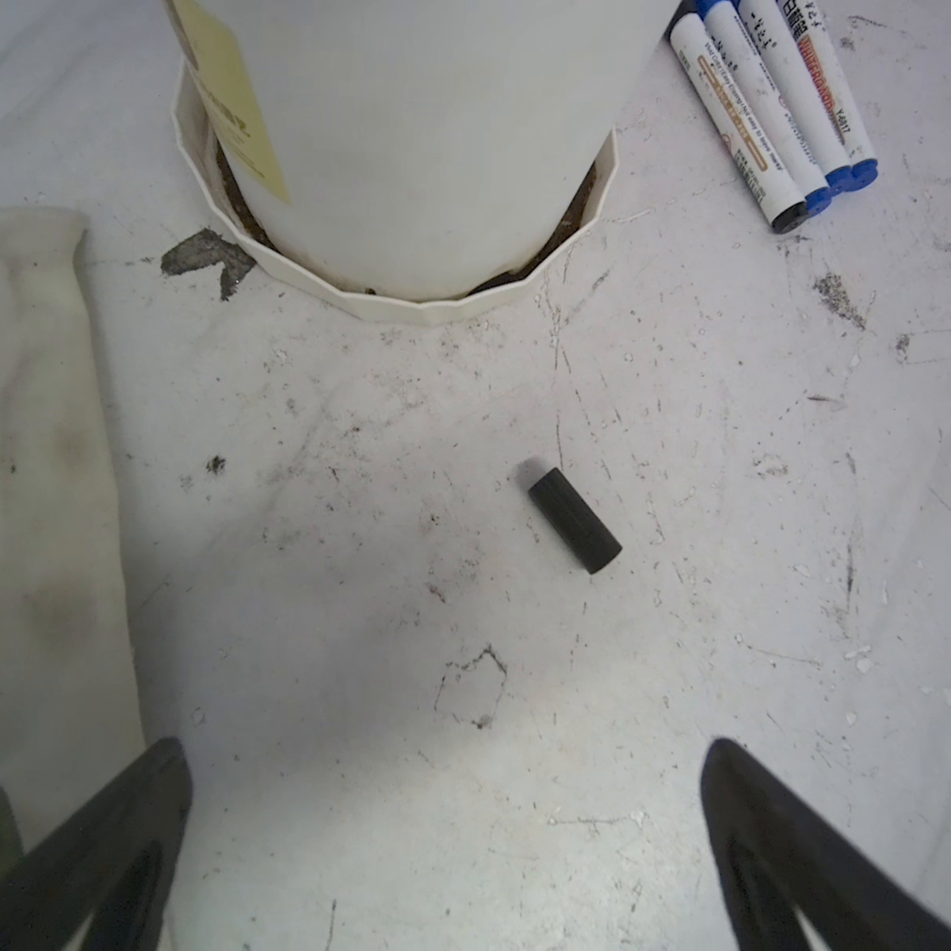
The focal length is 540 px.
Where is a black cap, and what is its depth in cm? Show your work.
Location: (578, 526)
Edge pixels: (540, 479), (608, 563)
Apparent size = sqrt((608 - 540)^2 + (563 - 479)^2) = 108 px
Real size ≈ 3.4 cm
Depth = focal length * real size / apparent size = 540 * 3.4 / 108 = 17.0 cm
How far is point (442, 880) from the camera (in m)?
0.16
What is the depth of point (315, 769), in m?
0.16
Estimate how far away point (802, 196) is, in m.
0.22
